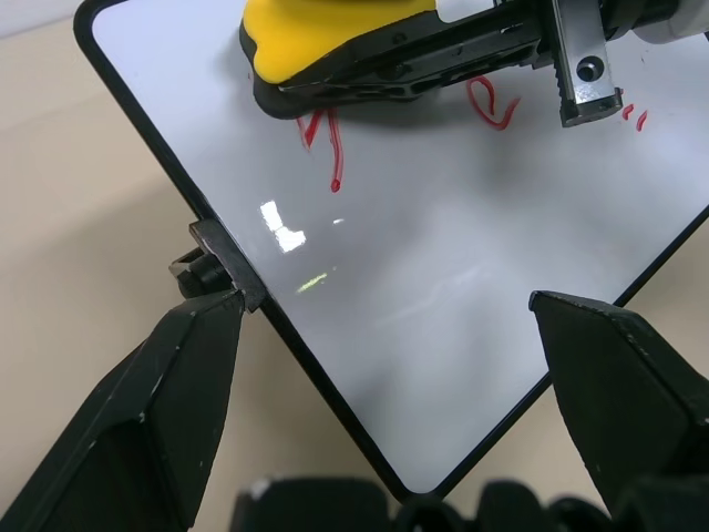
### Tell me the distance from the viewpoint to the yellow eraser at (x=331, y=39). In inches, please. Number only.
5.3

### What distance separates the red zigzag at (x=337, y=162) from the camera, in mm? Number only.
151

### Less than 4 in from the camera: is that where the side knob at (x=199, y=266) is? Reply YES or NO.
NO

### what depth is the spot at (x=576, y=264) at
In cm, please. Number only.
17.6

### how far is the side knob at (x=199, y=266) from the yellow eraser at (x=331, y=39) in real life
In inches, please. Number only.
3.2

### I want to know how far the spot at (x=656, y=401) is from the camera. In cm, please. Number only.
6.5

